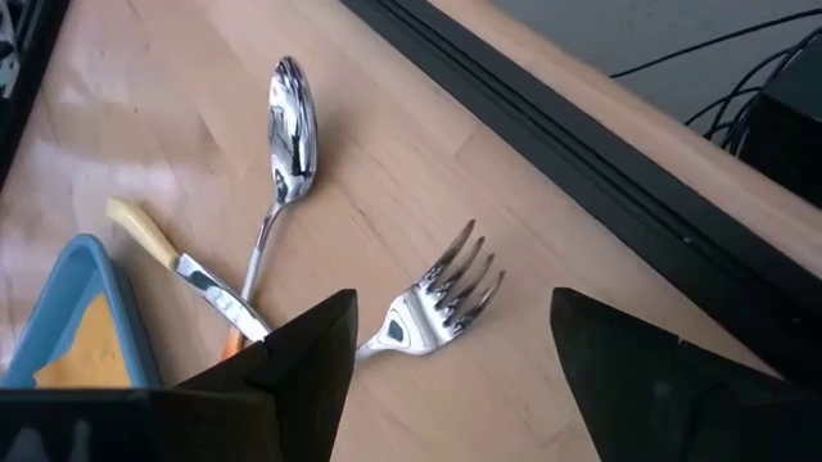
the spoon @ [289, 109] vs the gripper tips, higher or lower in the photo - higher
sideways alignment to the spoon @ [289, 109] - left by 6 cm
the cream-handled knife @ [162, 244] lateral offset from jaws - left by 17 cm
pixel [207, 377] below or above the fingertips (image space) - below
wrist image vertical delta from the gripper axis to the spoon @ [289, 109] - up by 4 cm
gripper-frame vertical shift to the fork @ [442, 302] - down by 2 cm
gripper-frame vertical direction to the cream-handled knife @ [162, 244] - down
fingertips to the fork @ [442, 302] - 4 cm
